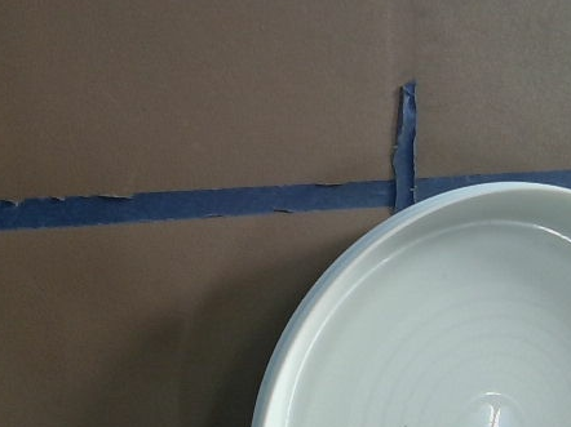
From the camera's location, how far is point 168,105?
197mm

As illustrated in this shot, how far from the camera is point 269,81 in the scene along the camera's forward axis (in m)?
0.205

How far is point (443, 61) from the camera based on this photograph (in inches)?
8.71

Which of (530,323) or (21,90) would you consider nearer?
(21,90)

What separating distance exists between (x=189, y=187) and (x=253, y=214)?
0.024 metres

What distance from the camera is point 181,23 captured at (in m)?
0.196

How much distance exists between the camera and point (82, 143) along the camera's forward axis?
19.1 centimetres

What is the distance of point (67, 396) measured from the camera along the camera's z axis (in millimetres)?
195

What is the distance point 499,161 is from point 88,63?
15.0 cm

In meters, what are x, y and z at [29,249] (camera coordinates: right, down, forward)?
(-0.080, 0.011, 0.189)

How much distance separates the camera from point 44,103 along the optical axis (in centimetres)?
18.7

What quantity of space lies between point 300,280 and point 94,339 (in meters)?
0.072

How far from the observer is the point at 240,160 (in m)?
0.204

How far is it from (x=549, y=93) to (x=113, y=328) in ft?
0.594

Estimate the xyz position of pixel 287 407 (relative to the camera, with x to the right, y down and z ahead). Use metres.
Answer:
(0.001, 0.066, 0.205)

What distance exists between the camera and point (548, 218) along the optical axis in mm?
217

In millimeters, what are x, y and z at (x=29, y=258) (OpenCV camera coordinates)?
(-80, 14, 189)

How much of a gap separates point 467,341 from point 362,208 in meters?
0.062

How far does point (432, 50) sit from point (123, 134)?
0.368 feet
